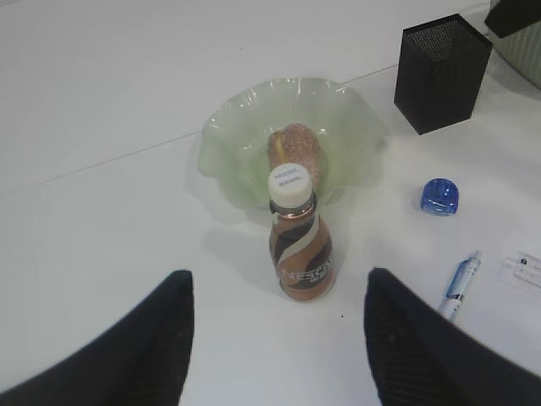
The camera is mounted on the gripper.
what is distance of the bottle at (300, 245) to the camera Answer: Roughly 33.7 centimetres.
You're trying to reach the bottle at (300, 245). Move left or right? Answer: Right.
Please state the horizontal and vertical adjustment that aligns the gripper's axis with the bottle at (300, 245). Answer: 2.0 centimetres to the right; 9.1 centimetres down.
